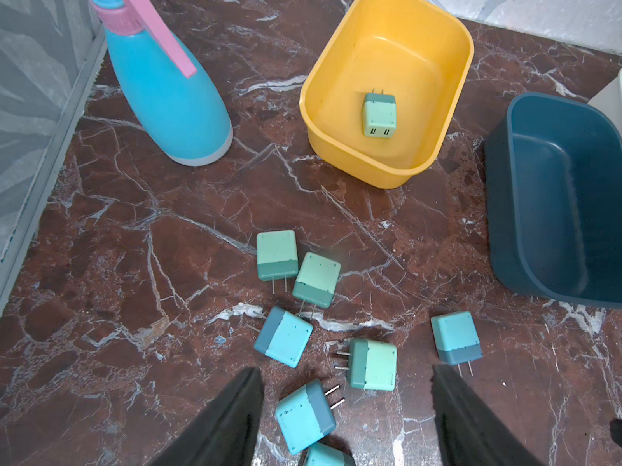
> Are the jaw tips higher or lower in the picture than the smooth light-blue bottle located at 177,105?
lower
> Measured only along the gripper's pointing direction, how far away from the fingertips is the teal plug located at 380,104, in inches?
12.0
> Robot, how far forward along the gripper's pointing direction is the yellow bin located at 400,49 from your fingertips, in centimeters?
40.7
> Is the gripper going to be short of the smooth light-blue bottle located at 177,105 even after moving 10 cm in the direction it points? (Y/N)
Y
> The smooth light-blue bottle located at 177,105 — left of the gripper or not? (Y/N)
Y
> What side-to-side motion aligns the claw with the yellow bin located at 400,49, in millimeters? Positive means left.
-83
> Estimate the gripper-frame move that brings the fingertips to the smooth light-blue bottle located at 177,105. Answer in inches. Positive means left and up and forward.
(6.0, 3.0, 7.8)
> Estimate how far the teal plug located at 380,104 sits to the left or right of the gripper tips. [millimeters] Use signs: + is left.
-44
